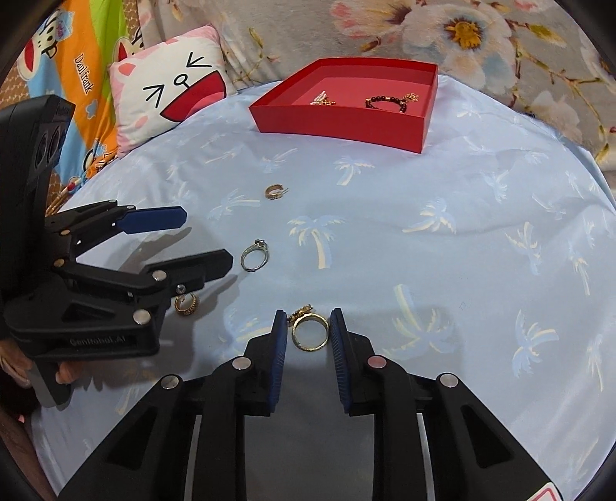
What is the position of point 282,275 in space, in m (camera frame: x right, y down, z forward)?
(-0.018, 0.011, 0.153)

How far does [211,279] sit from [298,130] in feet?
0.818

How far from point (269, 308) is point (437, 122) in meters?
0.322

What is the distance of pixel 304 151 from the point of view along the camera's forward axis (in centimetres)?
25.8

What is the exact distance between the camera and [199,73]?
430mm

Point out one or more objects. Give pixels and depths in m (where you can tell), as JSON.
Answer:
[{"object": "red clover", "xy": [310, 332], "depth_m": 0.126}, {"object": "gold hoop earring", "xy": [274, 191]}, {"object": "silver ring", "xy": [254, 255]}, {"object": "cartoon-print fabric", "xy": [73, 77]}, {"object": "cat-face cushion", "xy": [169, 93], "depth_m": 0.417}, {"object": "red tray", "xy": [338, 129], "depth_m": 0.260}]

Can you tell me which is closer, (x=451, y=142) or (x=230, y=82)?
(x=451, y=142)

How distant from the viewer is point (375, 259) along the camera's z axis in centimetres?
15.1

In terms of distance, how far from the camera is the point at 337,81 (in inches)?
14.86

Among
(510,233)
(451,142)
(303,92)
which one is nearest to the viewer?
(510,233)

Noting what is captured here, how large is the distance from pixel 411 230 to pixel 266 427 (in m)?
0.156

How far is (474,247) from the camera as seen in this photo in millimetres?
143

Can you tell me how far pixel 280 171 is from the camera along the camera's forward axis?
235mm

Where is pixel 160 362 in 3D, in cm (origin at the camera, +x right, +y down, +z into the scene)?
(-9.5, 6.6, 12.0)

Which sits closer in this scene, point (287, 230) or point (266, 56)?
point (287, 230)

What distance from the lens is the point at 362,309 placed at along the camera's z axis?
13.1cm

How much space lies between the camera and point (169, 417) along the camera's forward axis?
0.158 ft

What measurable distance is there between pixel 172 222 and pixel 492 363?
0.793 ft
